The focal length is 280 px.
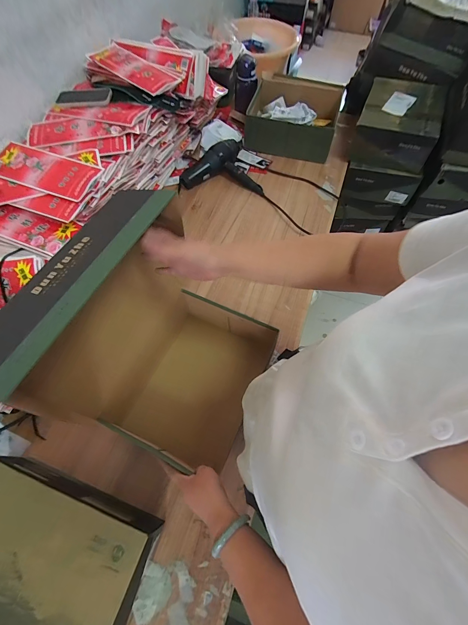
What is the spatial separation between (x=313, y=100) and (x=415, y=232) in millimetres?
1135

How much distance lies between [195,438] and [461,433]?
1.934 feet

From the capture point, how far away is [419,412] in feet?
0.57

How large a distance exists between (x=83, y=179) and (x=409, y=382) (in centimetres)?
79.8

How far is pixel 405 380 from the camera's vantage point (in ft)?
0.63

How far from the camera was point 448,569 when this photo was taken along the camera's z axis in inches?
5.27

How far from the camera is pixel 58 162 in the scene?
71.1 centimetres

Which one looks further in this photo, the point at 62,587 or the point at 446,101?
the point at 446,101

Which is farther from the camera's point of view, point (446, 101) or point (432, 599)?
point (446, 101)

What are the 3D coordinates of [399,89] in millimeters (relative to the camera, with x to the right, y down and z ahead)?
(623, -838, 1044)

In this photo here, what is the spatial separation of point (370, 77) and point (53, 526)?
1.64 meters

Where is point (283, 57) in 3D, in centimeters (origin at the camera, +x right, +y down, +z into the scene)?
(22.2, -113.4, 123.1)

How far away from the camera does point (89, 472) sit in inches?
22.55

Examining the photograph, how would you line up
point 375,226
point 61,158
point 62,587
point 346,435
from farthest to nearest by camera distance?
point 375,226 > point 61,158 > point 62,587 > point 346,435

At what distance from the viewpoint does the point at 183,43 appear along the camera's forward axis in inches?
44.71

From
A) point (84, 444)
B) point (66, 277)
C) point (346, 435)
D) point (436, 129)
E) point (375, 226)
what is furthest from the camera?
point (375, 226)

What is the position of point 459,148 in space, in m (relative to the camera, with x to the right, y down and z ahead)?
(0.678, -0.493, 0.833)

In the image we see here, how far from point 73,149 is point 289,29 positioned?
4.581 feet

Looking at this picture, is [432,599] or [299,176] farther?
[299,176]

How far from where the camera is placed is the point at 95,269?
34.0cm

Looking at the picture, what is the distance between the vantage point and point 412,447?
16.7 cm

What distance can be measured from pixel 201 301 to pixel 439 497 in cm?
55.6

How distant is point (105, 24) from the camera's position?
92.7cm
